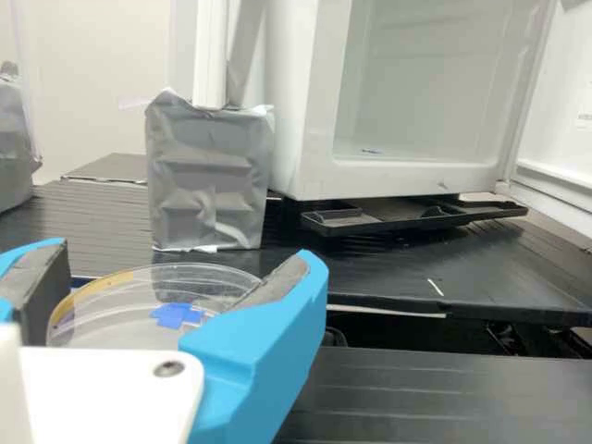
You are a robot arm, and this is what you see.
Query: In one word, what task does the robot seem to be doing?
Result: Grasping
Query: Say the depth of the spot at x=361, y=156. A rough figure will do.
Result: 41 centimetres
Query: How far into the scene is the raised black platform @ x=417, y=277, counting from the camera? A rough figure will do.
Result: 32 centimetres
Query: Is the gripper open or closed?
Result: The gripper is open, with its fingers spread apart.
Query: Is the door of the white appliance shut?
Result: No, it's open.
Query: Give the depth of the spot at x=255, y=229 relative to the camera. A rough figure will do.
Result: 34 centimetres
